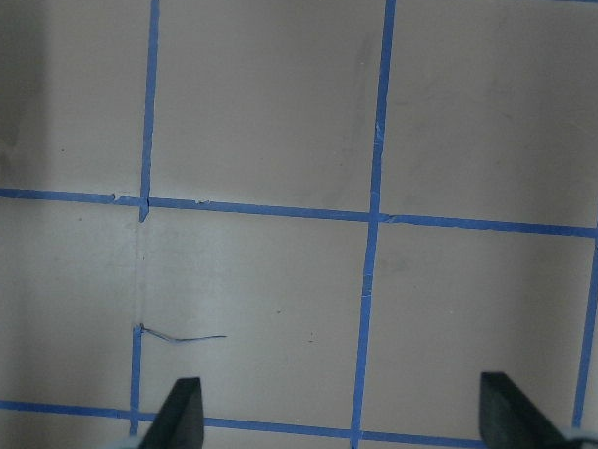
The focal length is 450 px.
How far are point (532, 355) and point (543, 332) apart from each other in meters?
0.03

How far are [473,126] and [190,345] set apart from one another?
0.38m

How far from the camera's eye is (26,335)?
0.51 meters

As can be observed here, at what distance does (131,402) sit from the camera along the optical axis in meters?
0.51

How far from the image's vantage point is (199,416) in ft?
0.47

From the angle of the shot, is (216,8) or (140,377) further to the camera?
(140,377)

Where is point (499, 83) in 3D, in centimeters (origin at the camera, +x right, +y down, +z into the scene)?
(20.7, -14.6, 46.3)

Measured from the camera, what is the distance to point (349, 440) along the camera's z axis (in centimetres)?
50.4

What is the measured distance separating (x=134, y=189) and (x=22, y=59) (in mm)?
182

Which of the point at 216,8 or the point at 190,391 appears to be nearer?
the point at 190,391

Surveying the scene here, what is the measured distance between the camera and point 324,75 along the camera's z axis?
1.546 feet

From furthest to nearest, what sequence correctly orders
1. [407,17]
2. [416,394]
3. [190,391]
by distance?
1. [416,394]
2. [407,17]
3. [190,391]

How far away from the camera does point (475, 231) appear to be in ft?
1.57

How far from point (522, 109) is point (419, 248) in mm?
179

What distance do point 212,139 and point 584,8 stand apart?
1.334 feet

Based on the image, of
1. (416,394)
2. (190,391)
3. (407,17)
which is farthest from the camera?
(416,394)

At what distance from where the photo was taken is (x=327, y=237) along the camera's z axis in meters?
0.49

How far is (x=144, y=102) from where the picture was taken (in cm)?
48.3

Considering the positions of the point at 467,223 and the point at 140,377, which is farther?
the point at 140,377

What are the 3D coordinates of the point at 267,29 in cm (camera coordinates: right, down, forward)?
(-3.3, -20.2, 47.0)

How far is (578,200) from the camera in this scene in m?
0.47

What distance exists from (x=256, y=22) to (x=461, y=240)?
0.31 m

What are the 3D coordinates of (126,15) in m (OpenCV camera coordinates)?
(-0.181, -0.220, 0.476)
